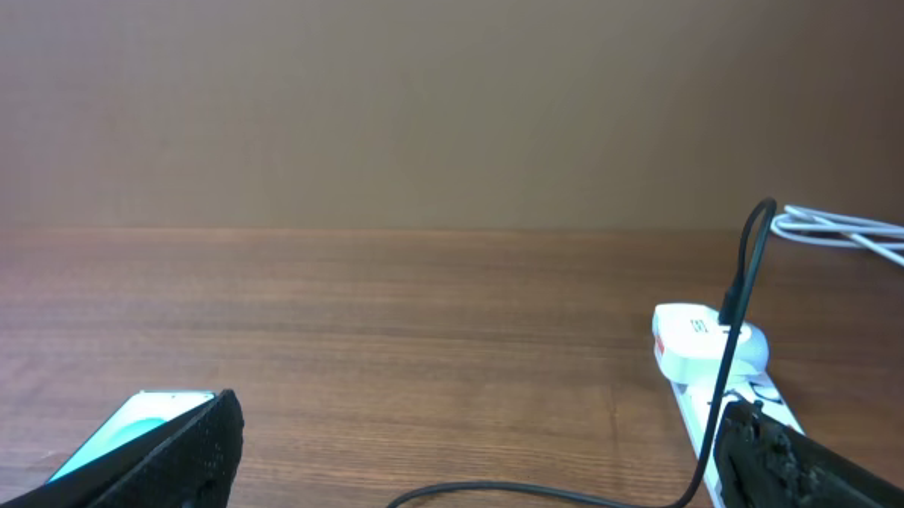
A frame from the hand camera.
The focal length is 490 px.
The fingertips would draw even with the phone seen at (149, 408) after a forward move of 19.5cm.
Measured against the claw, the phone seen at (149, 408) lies left.
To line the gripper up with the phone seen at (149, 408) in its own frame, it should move 23.9cm to the left and 18.2cm down.
